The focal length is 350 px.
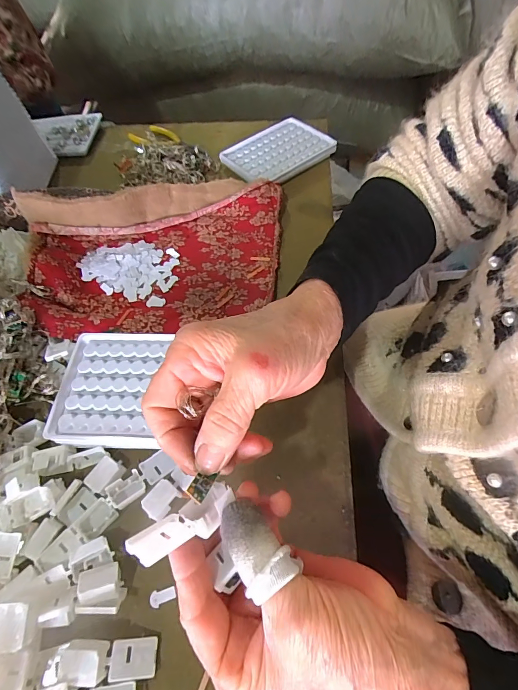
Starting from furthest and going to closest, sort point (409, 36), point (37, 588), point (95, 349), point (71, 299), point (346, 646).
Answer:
point (409, 36) → point (71, 299) → point (95, 349) → point (37, 588) → point (346, 646)

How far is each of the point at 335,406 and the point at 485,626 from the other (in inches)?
7.22

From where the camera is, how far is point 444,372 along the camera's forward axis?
0.23 metres

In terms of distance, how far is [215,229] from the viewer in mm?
398

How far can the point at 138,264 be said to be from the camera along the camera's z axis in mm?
373

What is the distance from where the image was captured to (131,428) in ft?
0.87

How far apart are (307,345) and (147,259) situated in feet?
0.85

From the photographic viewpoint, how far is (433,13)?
930mm

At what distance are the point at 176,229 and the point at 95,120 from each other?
24.3 centimetres

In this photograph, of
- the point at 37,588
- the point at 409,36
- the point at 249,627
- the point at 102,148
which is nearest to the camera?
the point at 249,627

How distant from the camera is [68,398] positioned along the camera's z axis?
277 millimetres

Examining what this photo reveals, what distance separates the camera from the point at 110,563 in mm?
239

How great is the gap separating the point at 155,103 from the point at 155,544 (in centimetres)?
126.0

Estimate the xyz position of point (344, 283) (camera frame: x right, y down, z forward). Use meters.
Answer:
(0.056, -0.040, 0.226)

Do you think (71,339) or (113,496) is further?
(71,339)

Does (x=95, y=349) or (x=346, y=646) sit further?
(x=95, y=349)

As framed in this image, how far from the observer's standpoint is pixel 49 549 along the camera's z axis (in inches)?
9.53

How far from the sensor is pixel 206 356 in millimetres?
181

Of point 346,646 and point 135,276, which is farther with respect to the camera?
point 135,276

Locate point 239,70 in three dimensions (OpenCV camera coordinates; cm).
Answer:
(-5.6, -79.5, 100.6)

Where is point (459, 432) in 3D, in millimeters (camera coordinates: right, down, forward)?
(119, 52, 207)

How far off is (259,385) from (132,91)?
3.804 feet

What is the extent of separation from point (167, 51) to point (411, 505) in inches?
42.71
